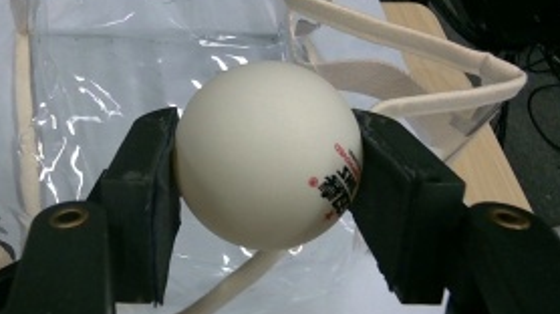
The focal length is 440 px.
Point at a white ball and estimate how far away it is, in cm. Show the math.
Pixel: (266, 145)
Edges: (176, 155), (361, 155)
Span in the image = 361 - 176 = 185 px
Real span ≈ 3.6 cm
Depth = focal length × real span / span in the image = 440 × 3.6 / 185 = 8.6 cm
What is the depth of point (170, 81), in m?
0.35
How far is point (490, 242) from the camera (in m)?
0.06
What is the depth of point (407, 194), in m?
0.07
